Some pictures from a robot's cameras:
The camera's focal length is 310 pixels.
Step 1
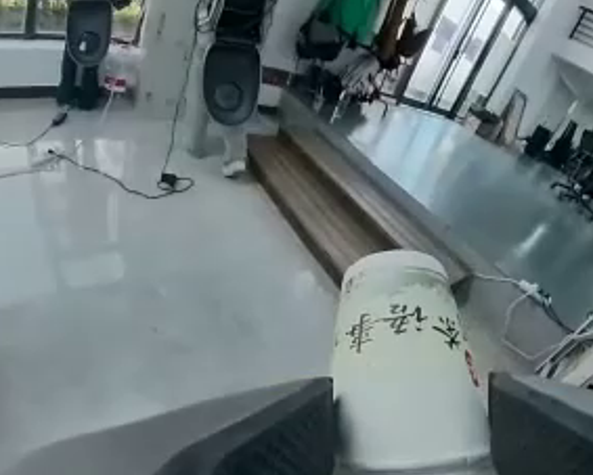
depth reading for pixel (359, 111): 3.2 meters
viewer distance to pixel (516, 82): 5.0 meters
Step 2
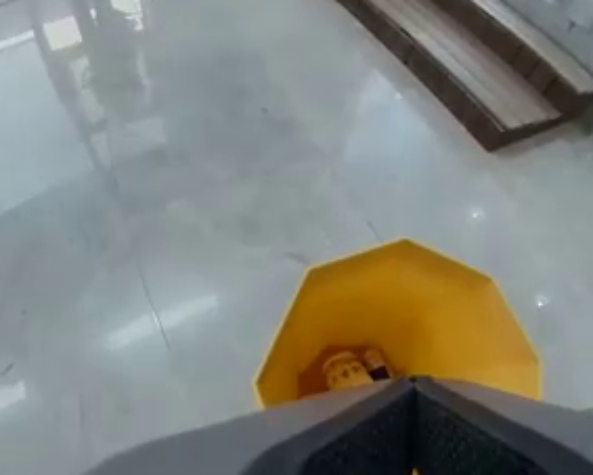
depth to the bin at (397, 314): 0.4 meters
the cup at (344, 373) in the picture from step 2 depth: 0.4 meters
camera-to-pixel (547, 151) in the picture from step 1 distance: 6.0 meters
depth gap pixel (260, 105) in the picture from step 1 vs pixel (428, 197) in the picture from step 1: 1.1 meters
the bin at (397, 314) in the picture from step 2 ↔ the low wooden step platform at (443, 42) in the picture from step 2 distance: 0.9 meters
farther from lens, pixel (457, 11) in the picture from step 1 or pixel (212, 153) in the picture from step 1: Pixel (457, 11) in the picture from step 1
